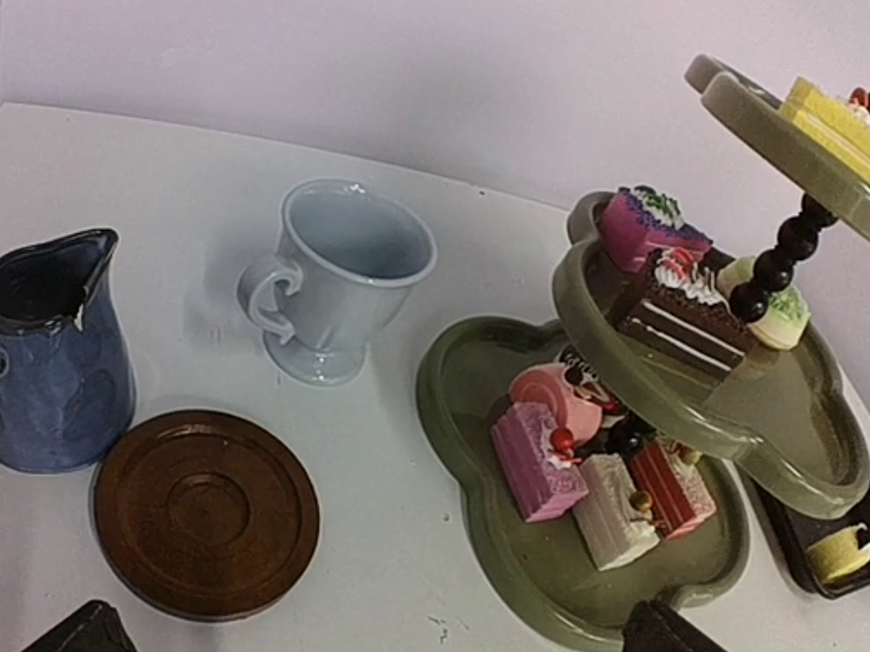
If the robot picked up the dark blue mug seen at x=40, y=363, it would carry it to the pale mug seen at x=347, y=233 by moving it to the right in the frame.
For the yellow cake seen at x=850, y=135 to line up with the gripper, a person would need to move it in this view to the left.
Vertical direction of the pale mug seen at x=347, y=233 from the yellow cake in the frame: down
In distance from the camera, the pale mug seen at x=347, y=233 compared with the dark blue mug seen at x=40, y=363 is farther.
